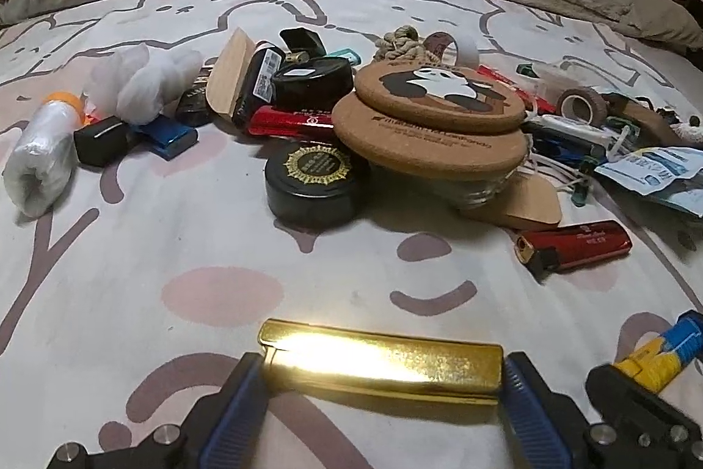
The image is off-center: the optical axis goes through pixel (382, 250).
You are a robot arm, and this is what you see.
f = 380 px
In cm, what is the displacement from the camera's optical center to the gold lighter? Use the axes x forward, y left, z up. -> (11.2, 2.4, -3.0)
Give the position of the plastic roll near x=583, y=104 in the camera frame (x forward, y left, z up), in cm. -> (26.2, -16.9, 13.1)
